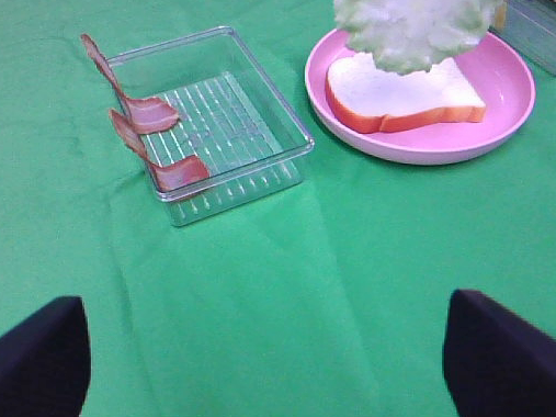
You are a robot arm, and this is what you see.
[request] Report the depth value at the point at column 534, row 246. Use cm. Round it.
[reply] About 43cm
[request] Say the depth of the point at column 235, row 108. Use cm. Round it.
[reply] About 53cm
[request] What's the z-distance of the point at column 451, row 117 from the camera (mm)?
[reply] About 505mm
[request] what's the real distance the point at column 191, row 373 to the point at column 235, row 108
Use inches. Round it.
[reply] About 11in
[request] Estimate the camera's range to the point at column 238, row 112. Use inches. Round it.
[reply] About 21in
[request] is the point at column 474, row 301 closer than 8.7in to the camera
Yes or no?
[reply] Yes
